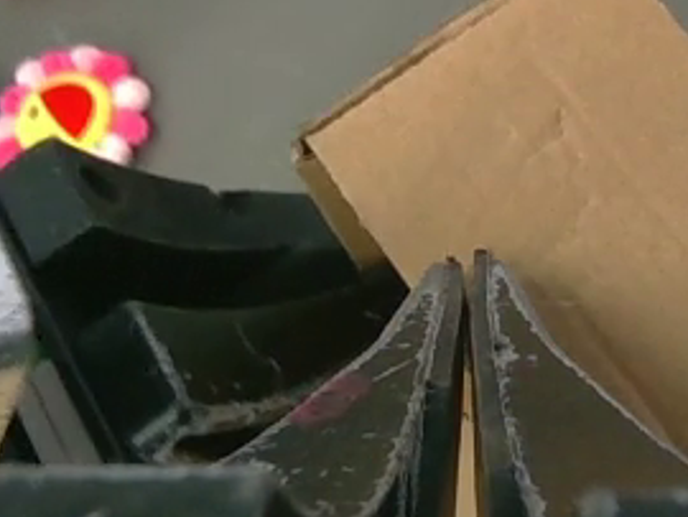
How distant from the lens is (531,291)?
146 millimetres

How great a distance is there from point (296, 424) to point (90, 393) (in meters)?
0.068

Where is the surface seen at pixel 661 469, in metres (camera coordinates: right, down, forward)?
(0.025, 0.017, 0.078)

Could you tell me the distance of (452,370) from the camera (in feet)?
0.344

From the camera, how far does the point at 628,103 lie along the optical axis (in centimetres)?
14.8

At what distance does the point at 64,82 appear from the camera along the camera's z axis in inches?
16.64

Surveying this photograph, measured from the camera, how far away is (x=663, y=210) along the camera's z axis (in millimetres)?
142

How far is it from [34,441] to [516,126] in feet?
0.275

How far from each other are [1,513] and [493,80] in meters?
0.130

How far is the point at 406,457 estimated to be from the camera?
0.272 feet

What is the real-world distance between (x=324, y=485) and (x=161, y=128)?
0.357 meters

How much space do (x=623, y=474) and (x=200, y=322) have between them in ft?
0.314

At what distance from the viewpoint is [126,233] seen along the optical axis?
0.547 ft

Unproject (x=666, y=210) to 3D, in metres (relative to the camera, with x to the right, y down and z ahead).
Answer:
(0.047, -0.007, 0.142)

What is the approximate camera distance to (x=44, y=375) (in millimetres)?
153

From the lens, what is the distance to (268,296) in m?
0.196

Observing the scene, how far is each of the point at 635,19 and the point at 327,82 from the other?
24.4cm

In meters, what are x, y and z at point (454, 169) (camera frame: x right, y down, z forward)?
(0.017, -0.014, 0.155)
